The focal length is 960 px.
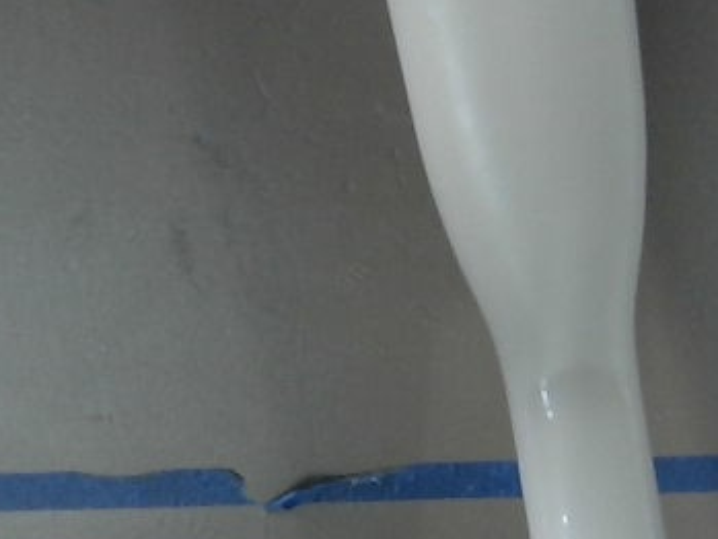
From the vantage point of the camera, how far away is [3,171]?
0.213m

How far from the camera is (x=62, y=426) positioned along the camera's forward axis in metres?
0.230

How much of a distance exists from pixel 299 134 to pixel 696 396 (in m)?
0.108

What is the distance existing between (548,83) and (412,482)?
0.116 meters

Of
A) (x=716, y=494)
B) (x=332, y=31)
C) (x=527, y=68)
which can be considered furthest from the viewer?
(x=716, y=494)

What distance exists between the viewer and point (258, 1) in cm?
19.8

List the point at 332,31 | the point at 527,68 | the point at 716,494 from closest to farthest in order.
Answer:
the point at 527,68 < the point at 332,31 < the point at 716,494

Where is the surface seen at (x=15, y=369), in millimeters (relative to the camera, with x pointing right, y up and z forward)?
(-77, -23, 226)

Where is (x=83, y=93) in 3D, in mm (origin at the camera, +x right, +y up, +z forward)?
(-56, 36, 207)

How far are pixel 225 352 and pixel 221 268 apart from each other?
2.0 cm

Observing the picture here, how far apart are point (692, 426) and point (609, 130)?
0.329 feet

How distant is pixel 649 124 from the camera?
19.7 cm

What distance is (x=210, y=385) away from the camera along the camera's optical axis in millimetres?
224

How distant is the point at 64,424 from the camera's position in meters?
0.229

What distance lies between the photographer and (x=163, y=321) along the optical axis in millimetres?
220

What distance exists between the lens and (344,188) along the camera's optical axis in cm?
20.8

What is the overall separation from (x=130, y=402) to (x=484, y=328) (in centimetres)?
8.3

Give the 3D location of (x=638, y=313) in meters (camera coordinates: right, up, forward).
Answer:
(0.063, -0.010, 0.210)

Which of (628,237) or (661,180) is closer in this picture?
(628,237)

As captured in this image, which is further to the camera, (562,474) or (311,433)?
(311,433)

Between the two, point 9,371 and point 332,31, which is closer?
point 332,31

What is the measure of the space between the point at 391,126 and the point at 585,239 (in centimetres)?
6.6

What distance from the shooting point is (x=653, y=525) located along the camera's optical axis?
0.155 m
